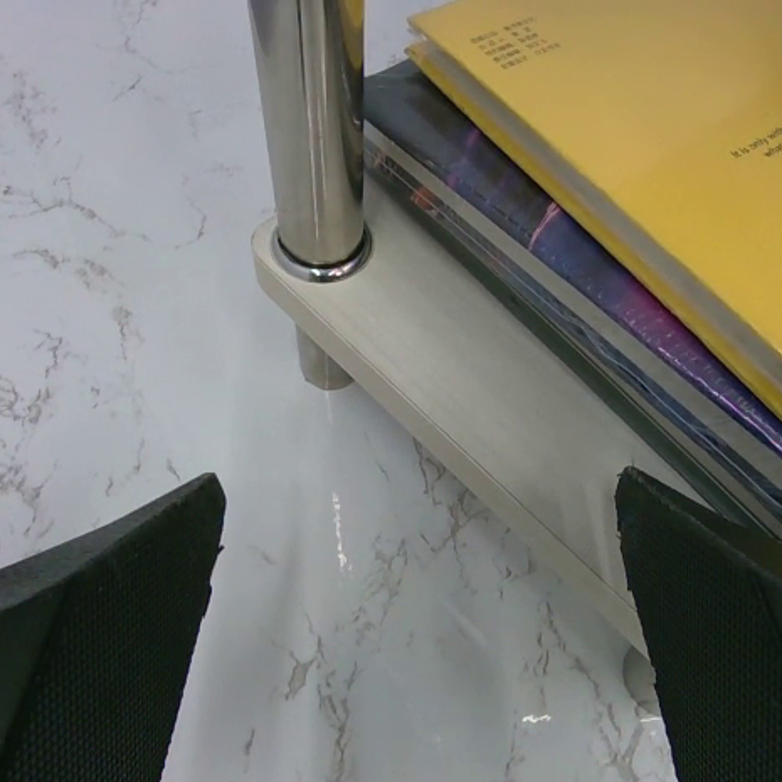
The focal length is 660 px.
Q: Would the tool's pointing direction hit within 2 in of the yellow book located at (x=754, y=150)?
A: No.
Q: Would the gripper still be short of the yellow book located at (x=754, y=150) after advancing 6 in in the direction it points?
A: No.
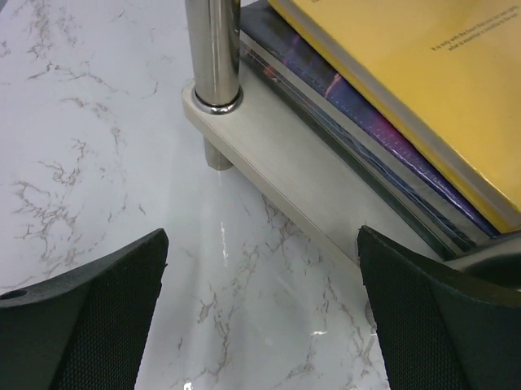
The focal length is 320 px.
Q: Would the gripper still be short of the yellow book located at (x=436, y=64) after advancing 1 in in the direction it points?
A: Yes.
